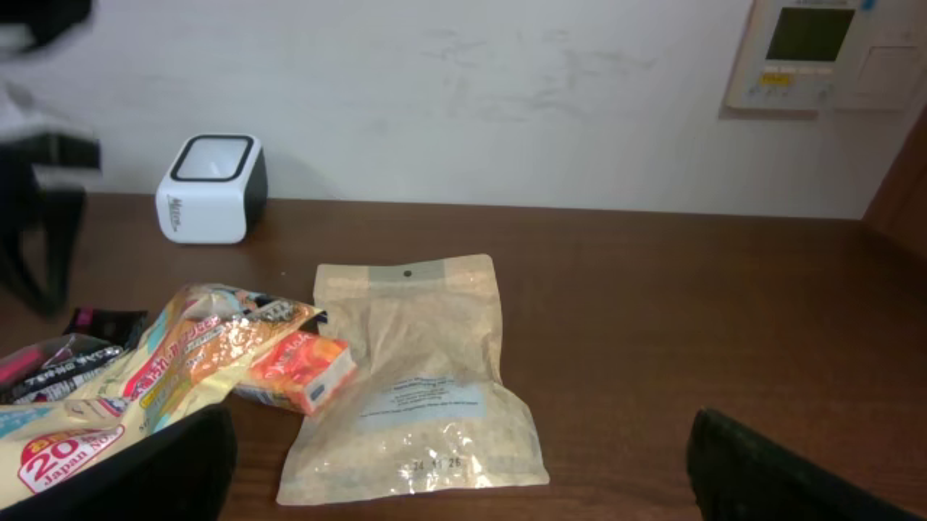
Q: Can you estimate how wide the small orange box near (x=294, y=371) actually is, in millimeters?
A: 57 mm
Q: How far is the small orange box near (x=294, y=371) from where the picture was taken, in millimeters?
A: 297 mm
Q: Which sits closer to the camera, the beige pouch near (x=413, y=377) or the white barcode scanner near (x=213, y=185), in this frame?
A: the beige pouch
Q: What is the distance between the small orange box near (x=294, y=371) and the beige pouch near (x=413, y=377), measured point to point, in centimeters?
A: 7.6 cm
